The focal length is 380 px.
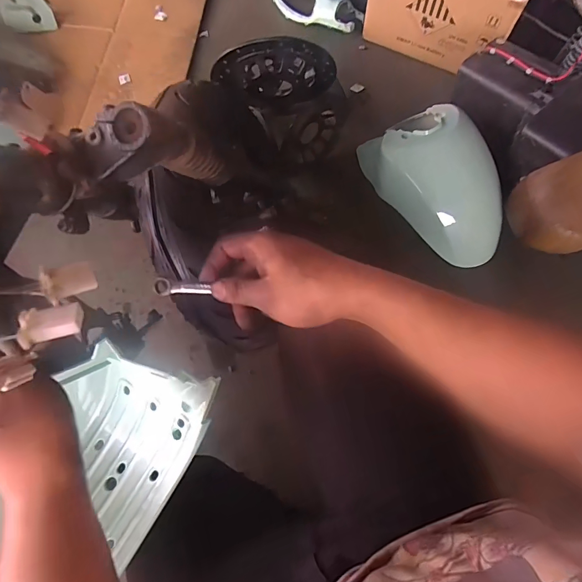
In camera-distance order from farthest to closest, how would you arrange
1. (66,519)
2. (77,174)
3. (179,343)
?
(179,343) > (77,174) > (66,519)

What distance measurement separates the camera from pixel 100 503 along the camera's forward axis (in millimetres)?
451

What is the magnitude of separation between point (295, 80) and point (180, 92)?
0.20 m

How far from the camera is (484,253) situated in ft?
2.73

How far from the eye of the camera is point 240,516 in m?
0.55

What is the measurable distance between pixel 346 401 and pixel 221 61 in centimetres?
53.8

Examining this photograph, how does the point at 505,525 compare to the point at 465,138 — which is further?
the point at 465,138

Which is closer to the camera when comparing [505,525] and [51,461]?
[51,461]

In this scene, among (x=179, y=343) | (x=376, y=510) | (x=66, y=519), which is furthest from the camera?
(x=179, y=343)

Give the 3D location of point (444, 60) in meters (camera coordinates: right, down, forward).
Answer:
(0.419, -0.628, 0.961)

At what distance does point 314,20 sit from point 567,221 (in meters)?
0.86

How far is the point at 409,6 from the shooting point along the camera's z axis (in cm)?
88.7

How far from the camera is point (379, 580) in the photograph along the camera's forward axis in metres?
0.35

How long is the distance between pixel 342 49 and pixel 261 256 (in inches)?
40.08

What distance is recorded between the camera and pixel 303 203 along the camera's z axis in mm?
934

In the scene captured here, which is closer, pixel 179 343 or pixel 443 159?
pixel 443 159

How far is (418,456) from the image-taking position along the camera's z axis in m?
0.44

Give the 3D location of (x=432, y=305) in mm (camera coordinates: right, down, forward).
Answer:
(107, 10, 278)

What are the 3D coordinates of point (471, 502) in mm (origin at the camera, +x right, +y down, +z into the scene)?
(200, 229, 420)

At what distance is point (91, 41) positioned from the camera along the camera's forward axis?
108.1 centimetres

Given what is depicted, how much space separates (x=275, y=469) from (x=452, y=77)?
3.156ft

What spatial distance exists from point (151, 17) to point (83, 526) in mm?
1283

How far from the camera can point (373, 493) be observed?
0.44 metres
